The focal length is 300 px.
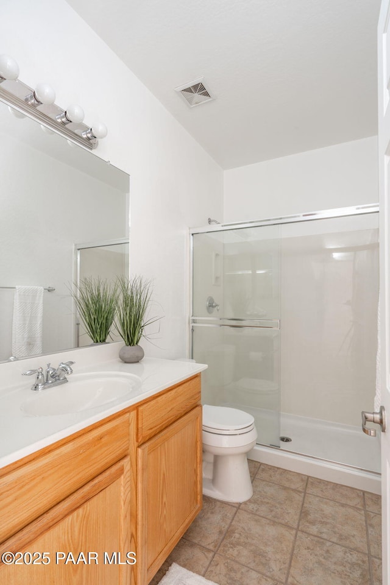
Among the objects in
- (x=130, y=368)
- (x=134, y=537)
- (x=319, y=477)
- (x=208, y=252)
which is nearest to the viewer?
(x=134, y=537)

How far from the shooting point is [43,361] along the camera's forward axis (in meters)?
1.30

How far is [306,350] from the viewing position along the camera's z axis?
9.28 ft

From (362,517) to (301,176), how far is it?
264 cm

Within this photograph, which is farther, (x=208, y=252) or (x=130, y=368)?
(x=208, y=252)

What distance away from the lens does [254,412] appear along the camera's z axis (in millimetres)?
2342

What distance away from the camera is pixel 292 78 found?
192cm

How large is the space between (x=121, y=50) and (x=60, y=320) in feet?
5.15

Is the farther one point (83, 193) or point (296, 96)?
point (296, 96)

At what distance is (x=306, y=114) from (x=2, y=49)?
199 centimetres

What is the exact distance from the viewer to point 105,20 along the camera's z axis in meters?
1.54

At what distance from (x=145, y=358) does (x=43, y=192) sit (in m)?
1.00

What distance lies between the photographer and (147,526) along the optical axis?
110cm

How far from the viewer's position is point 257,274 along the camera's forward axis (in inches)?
92.3

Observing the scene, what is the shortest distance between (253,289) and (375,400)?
148 cm

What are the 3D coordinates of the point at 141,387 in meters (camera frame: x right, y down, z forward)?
(-0.21, 0.37, 1.16)

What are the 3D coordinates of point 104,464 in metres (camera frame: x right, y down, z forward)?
(-0.28, 0.53, 0.92)

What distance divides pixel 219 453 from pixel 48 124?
193 centimetres

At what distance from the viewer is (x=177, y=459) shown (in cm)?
131

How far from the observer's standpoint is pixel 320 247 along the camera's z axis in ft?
9.17

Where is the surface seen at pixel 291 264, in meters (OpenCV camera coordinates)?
(0.94, -0.27, 2.92)

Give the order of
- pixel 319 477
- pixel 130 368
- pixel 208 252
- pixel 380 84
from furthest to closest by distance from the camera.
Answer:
1. pixel 208 252
2. pixel 319 477
3. pixel 130 368
4. pixel 380 84

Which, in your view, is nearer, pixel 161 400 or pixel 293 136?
pixel 161 400
